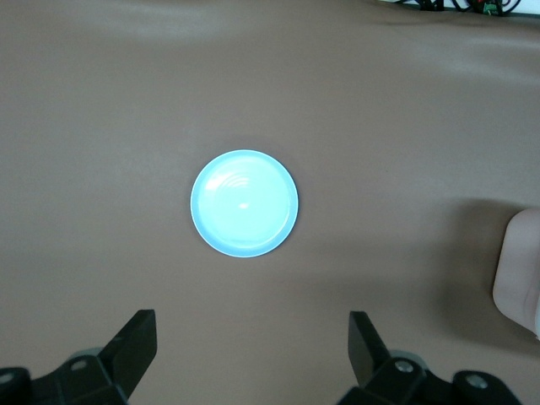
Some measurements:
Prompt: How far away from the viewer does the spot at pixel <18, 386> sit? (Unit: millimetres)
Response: 95 mm

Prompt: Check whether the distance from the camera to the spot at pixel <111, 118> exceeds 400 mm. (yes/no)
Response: yes

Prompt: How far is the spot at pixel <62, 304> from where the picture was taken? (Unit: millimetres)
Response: 585 mm

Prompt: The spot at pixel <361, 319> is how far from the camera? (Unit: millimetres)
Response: 140 mm

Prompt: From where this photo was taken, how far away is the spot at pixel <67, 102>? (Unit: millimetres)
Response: 582 mm

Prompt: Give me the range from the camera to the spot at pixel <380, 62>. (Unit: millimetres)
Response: 578 mm

